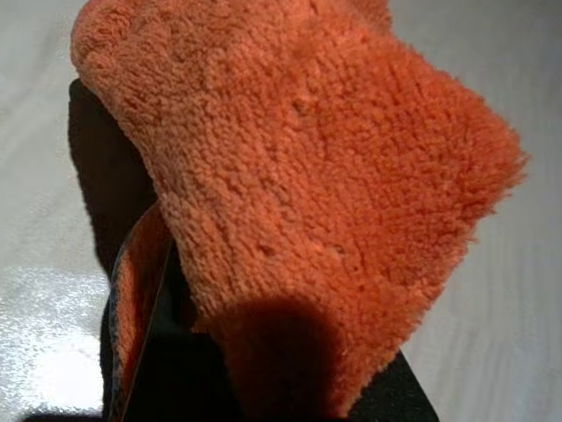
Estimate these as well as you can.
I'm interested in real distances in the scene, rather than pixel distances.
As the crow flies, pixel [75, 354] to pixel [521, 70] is 196 mm.
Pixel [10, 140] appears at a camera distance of 131 mm.
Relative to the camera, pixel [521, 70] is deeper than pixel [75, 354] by 97 mm.
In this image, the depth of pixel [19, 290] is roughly 118 mm.
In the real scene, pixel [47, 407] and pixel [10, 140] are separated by 70 mm, point to point.
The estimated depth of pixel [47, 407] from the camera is 112 mm.
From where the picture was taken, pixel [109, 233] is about 131 mm away.
